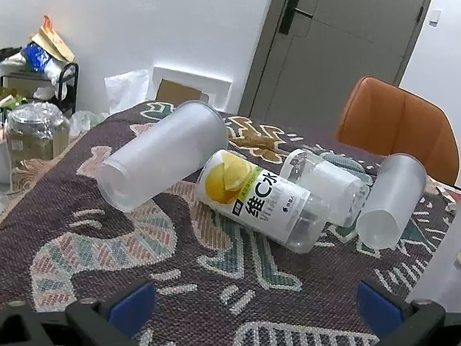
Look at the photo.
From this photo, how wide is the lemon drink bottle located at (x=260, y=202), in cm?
5.7 cm
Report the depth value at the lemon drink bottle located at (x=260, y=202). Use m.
0.299 m
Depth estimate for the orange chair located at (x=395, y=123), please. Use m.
0.905 m
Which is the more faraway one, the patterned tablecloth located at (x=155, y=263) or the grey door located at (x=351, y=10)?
the grey door
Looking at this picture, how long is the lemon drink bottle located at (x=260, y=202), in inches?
5.1 in
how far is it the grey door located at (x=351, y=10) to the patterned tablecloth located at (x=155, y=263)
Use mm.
1764 mm
